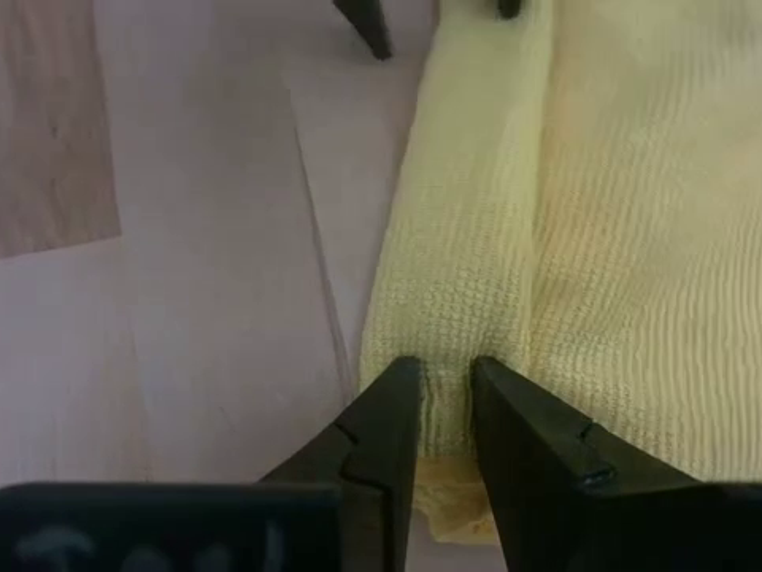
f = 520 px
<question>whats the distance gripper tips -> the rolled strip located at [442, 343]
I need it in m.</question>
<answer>The separation between the fingertips and the rolled strip located at [442, 343] measures 0.011 m.</answer>
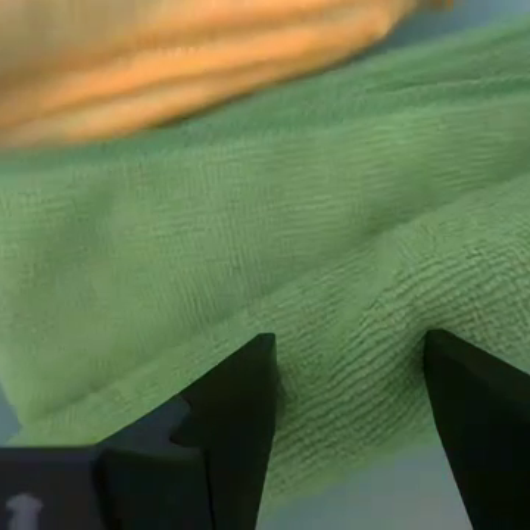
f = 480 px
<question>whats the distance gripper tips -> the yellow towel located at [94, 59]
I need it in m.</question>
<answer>The separation between the fingertips and the yellow towel located at [94, 59] measures 0.096 m.</answer>
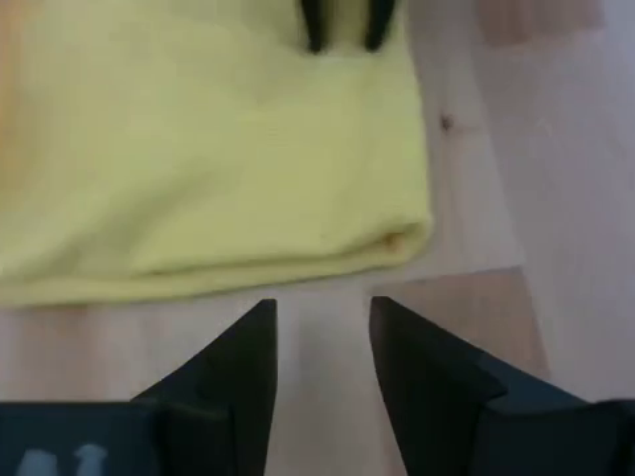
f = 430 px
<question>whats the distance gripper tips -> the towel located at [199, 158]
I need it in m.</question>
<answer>The separation between the fingertips and the towel located at [199, 158] measures 0.064 m.</answer>
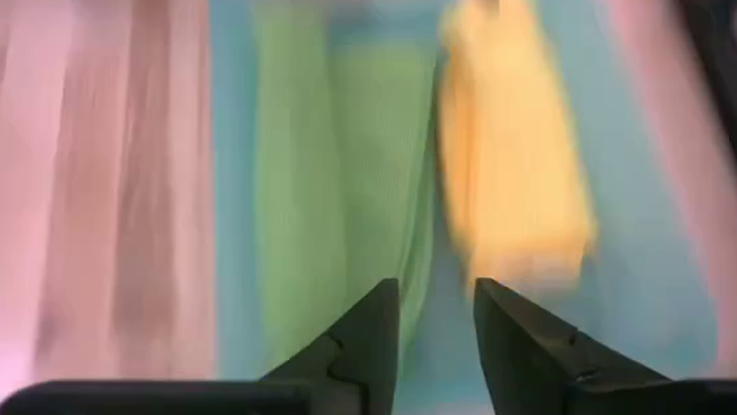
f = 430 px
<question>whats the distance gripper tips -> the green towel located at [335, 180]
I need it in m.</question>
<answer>The separation between the fingertips and the green towel located at [335, 180] measures 0.140 m.</answer>
